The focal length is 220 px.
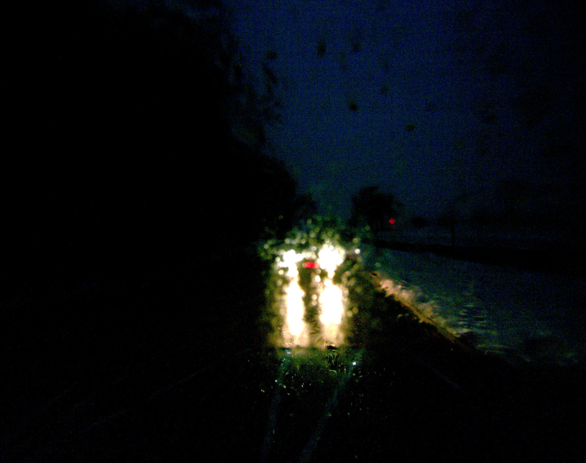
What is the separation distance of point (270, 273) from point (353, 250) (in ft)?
28.6

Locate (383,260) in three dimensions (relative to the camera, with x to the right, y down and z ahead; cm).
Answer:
(413, 130, 1014)

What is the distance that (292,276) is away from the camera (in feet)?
27.9

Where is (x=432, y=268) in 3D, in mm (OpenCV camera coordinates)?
(4825, 1283, 7688)

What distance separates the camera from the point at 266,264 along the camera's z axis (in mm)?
11510

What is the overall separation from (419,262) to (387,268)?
176cm

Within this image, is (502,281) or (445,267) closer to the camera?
(502,281)

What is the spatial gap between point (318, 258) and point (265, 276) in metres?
2.33

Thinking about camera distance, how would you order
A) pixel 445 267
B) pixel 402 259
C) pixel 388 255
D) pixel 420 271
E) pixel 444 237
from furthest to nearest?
1. pixel 444 237
2. pixel 388 255
3. pixel 402 259
4. pixel 445 267
5. pixel 420 271

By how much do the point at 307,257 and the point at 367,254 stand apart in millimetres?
6252

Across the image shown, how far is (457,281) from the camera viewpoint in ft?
19.0

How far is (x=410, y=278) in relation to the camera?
260 inches

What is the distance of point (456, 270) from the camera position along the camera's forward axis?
23.6 feet

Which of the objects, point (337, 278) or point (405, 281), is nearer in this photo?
point (405, 281)

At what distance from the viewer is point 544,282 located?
5.46 meters

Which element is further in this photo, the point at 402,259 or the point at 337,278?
the point at 402,259

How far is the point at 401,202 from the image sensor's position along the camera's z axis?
26.1 meters

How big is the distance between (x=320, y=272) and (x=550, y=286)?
5567 millimetres

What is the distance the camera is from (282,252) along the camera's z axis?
17447 mm

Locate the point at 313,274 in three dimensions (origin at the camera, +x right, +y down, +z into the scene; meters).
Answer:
(0.74, 1.52, 7.77)

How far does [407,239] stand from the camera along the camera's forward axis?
27.8 m

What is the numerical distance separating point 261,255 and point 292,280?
24.1ft

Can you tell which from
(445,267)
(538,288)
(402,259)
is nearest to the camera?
(538,288)
